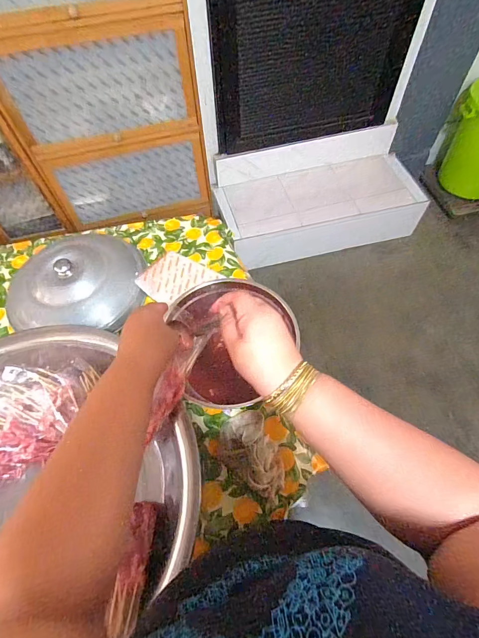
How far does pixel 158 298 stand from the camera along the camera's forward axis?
2.839 ft

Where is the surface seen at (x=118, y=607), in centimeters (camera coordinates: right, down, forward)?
(-17.5, 41.6, 48.8)

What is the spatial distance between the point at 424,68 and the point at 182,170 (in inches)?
51.93

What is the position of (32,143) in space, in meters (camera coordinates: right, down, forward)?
(-0.649, -0.551, 1.063)

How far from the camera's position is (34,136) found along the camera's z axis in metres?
1.050

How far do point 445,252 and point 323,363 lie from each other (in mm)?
782

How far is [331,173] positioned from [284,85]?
45.8 centimetres

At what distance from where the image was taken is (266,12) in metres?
1.263

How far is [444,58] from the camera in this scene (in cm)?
155.0

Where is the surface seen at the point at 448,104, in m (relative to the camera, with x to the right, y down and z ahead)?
(1.006, -1.032, 1.629)

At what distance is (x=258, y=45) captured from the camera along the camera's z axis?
1.345 meters

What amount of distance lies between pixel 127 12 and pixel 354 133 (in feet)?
3.846

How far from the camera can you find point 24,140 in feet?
3.432

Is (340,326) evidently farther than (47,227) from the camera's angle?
Yes

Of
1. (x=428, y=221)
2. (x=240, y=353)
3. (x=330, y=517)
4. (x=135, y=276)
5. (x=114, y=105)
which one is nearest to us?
(x=240, y=353)

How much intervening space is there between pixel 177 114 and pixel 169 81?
9.8cm

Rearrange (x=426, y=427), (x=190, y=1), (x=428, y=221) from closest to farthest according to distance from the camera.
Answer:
(x=190, y=1)
(x=426, y=427)
(x=428, y=221)

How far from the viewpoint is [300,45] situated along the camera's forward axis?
1409mm

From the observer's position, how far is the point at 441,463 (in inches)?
12.54

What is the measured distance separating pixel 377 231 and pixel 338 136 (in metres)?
0.506

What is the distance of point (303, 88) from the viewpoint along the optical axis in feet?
4.986

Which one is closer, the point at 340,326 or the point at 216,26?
the point at 216,26

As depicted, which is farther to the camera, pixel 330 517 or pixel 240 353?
pixel 330 517
